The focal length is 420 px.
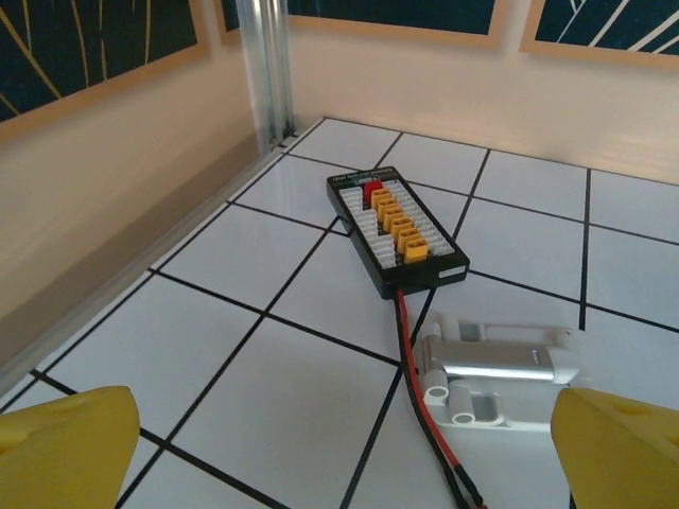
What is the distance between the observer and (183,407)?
0.792 ft

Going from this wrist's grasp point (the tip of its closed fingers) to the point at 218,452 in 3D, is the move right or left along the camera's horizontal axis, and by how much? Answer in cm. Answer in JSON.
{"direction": "left", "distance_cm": 6.5}

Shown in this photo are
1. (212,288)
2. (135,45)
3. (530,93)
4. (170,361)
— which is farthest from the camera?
(530,93)

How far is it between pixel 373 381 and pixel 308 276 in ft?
0.330

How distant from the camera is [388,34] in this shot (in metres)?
0.433

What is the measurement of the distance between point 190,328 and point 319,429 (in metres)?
0.116

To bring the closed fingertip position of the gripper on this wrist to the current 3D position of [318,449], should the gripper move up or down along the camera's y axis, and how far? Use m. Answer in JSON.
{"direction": "down", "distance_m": 0.068}

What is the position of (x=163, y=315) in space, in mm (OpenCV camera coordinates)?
(-122, 41, 294)

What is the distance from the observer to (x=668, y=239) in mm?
344

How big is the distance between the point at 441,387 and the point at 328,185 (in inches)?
8.66

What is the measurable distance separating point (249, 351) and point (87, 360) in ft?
0.341

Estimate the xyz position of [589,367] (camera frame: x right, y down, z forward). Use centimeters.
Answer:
(14.8, 6.5, 24.4)

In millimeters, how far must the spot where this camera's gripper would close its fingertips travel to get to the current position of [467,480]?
148

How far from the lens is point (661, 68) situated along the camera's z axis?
0.356 meters

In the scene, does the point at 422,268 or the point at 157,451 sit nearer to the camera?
the point at 157,451

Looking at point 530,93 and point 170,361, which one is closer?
point 170,361

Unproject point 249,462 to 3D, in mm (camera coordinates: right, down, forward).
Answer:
(-46, 108, 218)

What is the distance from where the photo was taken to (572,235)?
0.350 meters

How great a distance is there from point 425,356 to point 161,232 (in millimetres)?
282

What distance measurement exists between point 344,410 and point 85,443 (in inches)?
7.02

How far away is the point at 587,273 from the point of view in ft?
1.041

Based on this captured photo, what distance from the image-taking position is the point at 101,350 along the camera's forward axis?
0.893 ft

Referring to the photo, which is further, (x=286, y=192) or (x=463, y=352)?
(x=286, y=192)

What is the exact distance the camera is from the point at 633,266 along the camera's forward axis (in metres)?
0.322

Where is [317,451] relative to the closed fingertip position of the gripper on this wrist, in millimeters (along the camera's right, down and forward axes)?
(-12, 69, 128)

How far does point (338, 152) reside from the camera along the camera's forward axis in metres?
0.460

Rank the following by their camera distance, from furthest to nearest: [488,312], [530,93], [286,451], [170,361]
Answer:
[530,93], [488,312], [170,361], [286,451]
